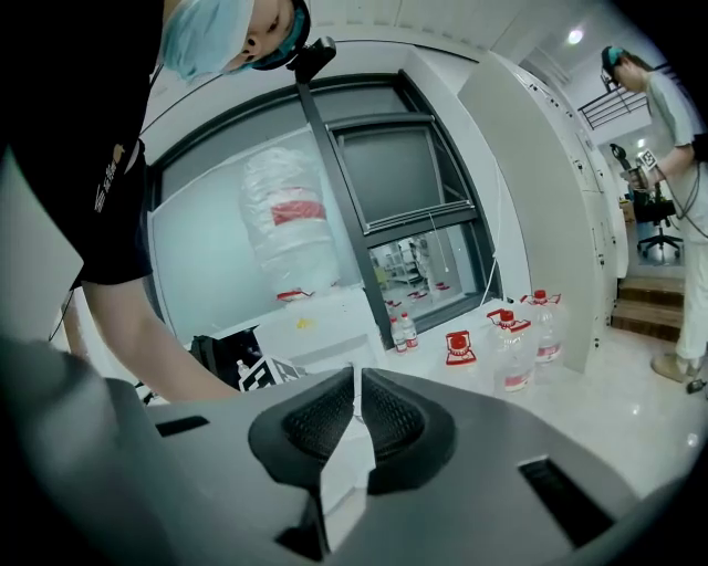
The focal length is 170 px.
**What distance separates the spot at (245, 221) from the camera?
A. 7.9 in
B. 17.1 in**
B. 17.1 in

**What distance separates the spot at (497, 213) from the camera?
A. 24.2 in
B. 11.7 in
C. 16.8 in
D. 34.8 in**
D. 34.8 in

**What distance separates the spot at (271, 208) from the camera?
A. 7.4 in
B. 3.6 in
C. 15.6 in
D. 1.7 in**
C. 15.6 in

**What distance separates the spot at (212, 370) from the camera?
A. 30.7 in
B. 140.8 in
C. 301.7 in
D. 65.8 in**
A. 30.7 in

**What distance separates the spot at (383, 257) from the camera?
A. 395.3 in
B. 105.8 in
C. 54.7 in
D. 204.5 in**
C. 54.7 in

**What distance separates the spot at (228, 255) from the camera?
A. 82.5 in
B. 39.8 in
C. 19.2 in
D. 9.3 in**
B. 39.8 in

